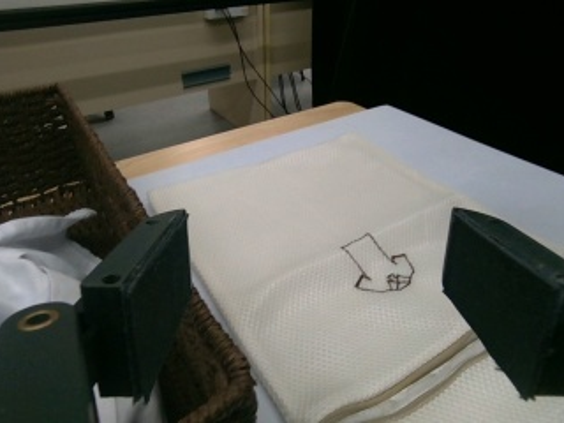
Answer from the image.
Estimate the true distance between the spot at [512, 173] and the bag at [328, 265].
approximately 29.4 centimeters
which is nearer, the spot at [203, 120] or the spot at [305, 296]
the spot at [305, 296]
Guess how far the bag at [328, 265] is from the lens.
approximately 32.7 centimeters
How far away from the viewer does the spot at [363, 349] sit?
approximately 27.0 centimeters
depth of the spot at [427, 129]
approximately 57.2 centimeters
